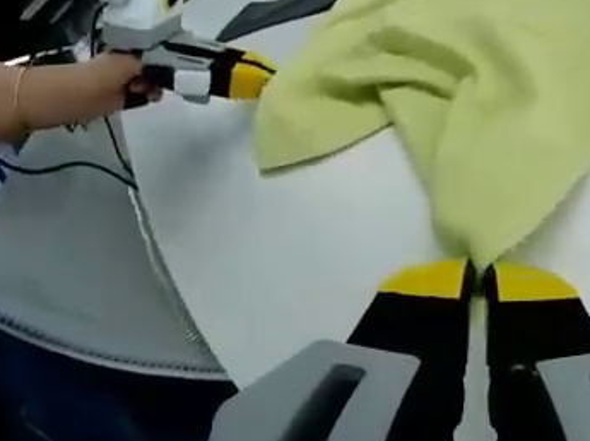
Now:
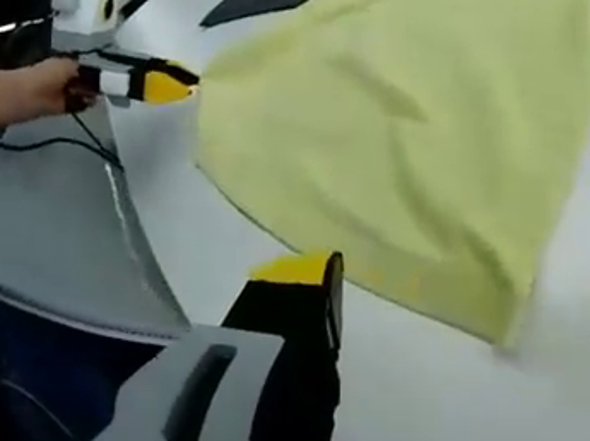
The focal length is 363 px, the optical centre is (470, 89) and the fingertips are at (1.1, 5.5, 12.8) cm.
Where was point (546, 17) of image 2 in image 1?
out of view
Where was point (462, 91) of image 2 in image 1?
[505, 72]
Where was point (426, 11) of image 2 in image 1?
[455, 4]
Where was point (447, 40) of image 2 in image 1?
[482, 30]
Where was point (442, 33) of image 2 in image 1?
[475, 24]
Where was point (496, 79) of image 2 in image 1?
[536, 60]
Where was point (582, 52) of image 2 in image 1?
out of view
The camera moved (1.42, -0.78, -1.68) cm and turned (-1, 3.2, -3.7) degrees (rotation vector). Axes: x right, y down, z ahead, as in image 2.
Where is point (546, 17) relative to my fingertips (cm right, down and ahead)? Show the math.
Match in image 1: out of view, so can't triangulate
Depth ≈ 26.8 cm
Right of the camera ≈ 5.8 cm
Down from the camera ≈ -5.4 cm
From the fingertips = (right, down, depth) - fingertips = (5.8, -5.4, 26.8) - (1.1, 5.5, 12.8) = (4.7, -10.9, 14.0) cm
Between the fingers? no
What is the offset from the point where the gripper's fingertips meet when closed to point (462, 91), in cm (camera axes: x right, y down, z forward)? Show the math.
Match in image 1: (505, 72)
Lens distortion: small
With the camera's turn undone = (505, 72) rotated by (1, -3.2, 3.7) degrees = (486, 67)
Disparity in x = 486 - 462 = 24 px
Pixels from centre = 486 - 470 = 16 px
Depth = (focal length · move right - pixels from centre · move ahead) / disparity = (363 · 1.42 - 16 · (-1.68)) / 24 = (515.46 - (-26.88)) / 24 = 542.34 / 24 = 22.6 cm
Right of the camera = (x - centre x) · depth / focal length = (462 - 470) · 22.6 / 363 = -0.5 cm
Down from the camera = (y - centre y) · depth / focal length = (91 - 89) · 22.6 / 363 = 0.1 cm
From the fingertips = (right, down, depth) - fingertips = (-0.5, 0.1, 22.6) - (1.1, 5.5, 12.8) = (-1.6, -5.4, 9.8) cm
Between the fingers? no
